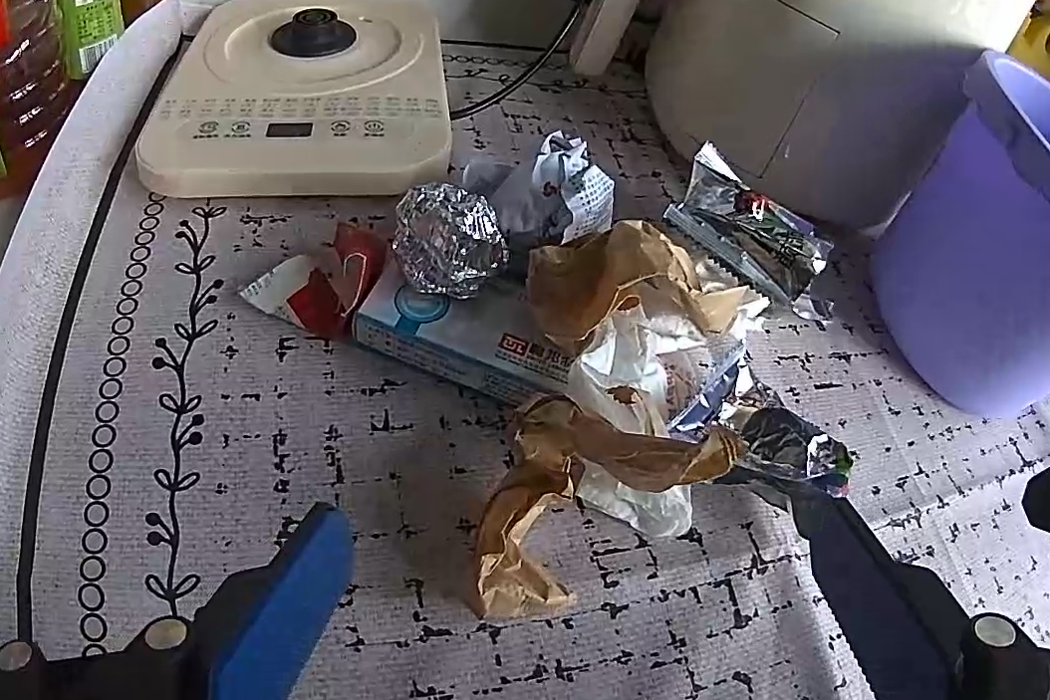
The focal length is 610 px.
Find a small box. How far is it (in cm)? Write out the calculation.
Position in the image: (481, 343)
Edges: (449, 379), (483, 289)
Size in the image = √((483 − 449)² + (379 − 289)²) = 96 px
Real size ≈ 3.9 cm
Distance from the camera = focal length × real size / size in the image = 610 × 3.9 / 96 = 24.8 cm
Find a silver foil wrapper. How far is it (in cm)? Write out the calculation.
Position in the image: (448, 248)
Edges: (396, 232), (508, 248)
Size in the image = √((508 − 396)² + (248 − 232)²) = 113 px
Real size ≈ 4.4 cm
Distance from the camera = focal length × real size / size in the image = 610 × 4.4 / 113 = 23.8 cm
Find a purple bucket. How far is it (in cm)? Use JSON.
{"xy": [1029, 257], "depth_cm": 23.7}
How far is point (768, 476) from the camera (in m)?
0.22
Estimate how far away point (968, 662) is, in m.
0.07
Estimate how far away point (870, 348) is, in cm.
34.1
